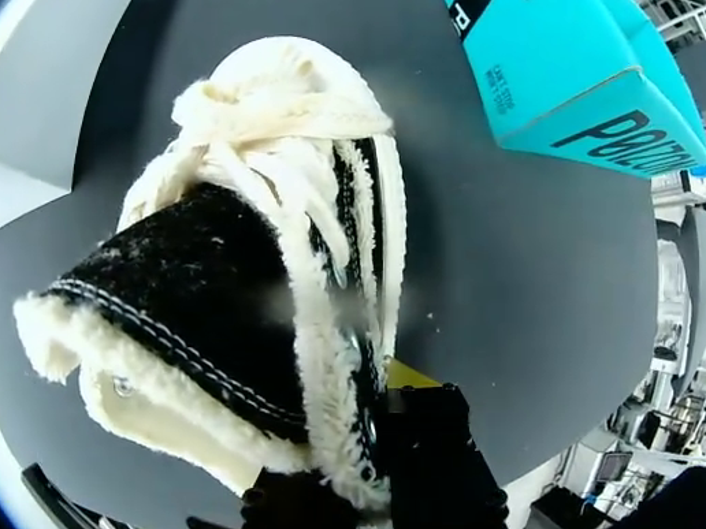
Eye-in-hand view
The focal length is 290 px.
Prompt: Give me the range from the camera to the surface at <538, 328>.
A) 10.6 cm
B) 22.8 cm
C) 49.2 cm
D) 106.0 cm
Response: B) 22.8 cm

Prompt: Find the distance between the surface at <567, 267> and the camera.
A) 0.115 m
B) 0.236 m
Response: B) 0.236 m

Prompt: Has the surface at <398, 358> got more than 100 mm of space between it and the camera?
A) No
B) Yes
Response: B) Yes

